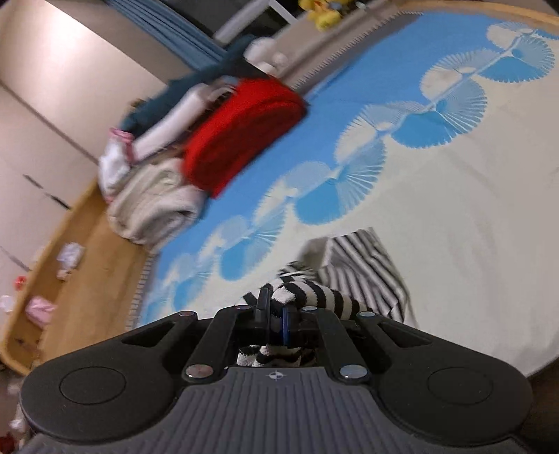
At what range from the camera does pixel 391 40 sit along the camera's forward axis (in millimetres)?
798

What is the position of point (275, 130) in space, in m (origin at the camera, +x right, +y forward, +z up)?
(-0.007, 0.986, 0.414)

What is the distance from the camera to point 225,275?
0.730 m

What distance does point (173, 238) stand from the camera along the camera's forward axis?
1.311m

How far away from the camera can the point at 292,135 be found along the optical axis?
934 millimetres

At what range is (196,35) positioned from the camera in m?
1.512

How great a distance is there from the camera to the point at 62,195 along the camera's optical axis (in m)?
1.257

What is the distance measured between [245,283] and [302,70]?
47.69 inches

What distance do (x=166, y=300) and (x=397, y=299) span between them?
90.1cm

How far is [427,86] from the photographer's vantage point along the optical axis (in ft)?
1.661

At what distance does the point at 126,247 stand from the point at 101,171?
50.1 cm

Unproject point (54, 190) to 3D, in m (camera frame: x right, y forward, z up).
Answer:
(-1.445, 1.220, 0.287)

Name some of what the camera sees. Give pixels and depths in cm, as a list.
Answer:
- garment [363, 265]: 39.0 cm
- wooden floor [84, 267]: 111.2 cm

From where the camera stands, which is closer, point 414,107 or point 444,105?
point 444,105

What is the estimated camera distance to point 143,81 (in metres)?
1.221

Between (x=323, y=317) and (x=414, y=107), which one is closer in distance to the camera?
(x=323, y=317)

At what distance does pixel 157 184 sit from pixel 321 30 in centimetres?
119.3

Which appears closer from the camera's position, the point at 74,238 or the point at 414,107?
the point at 414,107
